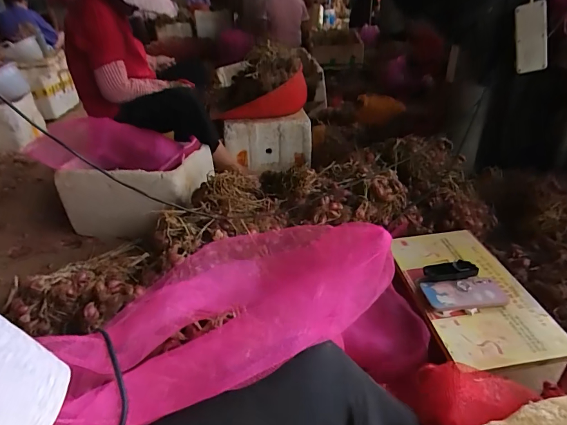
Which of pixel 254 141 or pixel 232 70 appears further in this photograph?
pixel 232 70

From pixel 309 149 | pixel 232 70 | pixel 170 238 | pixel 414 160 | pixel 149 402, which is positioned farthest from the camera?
pixel 232 70

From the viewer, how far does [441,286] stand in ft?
2.62

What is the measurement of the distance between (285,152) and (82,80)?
86.6cm

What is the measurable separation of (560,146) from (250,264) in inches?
54.28

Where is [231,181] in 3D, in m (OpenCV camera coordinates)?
(-0.153, -0.092, 1.098)

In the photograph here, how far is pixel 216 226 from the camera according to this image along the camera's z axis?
0.99 metres

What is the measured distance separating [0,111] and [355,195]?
201.5 centimetres

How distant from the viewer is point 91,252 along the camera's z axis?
4.149 feet

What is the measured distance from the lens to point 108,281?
0.95 metres

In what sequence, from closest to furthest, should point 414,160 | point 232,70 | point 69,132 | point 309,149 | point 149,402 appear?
point 149,402
point 414,160
point 69,132
point 309,149
point 232,70

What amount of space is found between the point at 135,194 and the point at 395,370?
0.93 meters

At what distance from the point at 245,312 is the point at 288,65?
43.92 inches

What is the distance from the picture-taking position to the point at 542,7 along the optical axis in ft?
3.47

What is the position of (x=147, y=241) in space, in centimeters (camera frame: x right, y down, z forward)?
(-48.4, 10.4, 132.2)

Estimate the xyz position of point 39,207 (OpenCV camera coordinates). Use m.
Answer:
(-1.154, -0.026, 1.761)

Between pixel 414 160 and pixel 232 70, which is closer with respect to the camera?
pixel 414 160

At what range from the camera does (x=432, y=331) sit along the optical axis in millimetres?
736

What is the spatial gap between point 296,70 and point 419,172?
1.947 ft

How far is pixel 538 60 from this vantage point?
1081 mm

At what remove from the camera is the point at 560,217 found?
1.09m

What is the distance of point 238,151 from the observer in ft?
5.14
